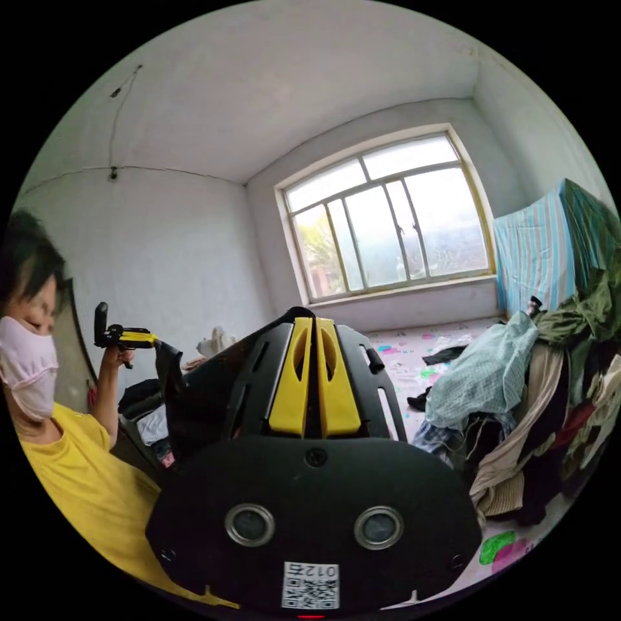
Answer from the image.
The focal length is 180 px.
Prompt: How far from the camera would you say the point at <193, 268> is? I need it in m. Tell me briefly.
Response: Somewhere near 1.77m.

Prompt: For this photo, is the point at <342, 250> or the point at <385, 211> closer to the camera? Tell me briefly.
Response: the point at <385, 211>

Prompt: What's the distance from my viewpoint to the point at <346, 204>? I need it in m. Tell me briefly.
Response: The camera is 2.00m from the point at <346, 204>.

